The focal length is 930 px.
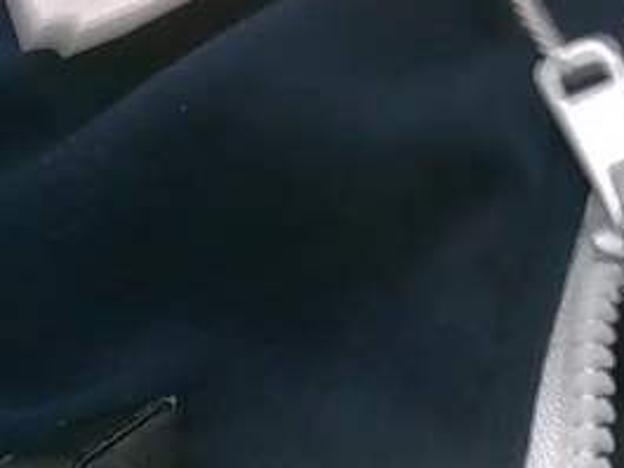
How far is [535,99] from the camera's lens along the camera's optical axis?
118 millimetres

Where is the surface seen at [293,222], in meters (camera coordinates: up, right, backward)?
(0.001, -0.002, -0.111)

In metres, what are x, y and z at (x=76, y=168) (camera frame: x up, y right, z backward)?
(0.007, -0.027, -0.112)

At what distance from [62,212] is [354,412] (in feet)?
0.134

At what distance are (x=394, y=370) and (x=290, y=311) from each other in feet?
0.046

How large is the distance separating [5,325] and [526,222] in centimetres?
6.1

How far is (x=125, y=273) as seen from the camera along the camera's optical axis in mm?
109

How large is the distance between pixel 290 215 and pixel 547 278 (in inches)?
1.21

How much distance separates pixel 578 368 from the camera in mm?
96

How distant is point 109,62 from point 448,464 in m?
0.070

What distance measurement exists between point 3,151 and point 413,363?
0.192ft

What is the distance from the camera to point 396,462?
0.321ft

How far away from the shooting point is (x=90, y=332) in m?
0.107

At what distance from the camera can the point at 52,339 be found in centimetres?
10.6

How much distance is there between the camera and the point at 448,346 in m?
0.104

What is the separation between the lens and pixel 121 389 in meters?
0.104

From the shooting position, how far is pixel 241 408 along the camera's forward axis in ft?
0.341

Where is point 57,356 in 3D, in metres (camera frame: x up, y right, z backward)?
(-0.014, -0.028, -0.105)
